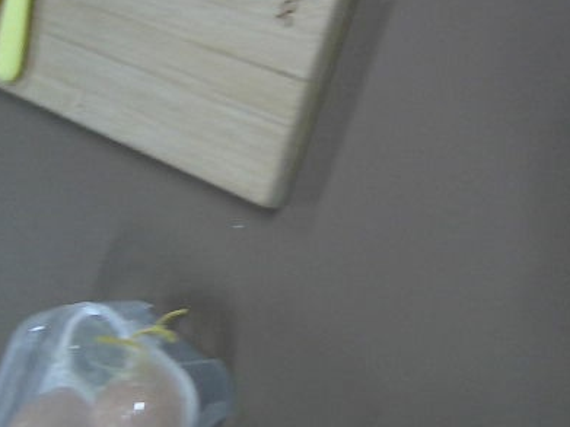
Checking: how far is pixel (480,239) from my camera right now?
11.5 inches
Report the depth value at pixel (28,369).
15.1 inches
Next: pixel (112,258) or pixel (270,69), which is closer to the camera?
Pixel (270,69)
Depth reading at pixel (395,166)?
12.4 inches
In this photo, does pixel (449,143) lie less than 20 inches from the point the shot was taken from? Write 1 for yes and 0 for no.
1
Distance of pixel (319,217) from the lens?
13.2 inches
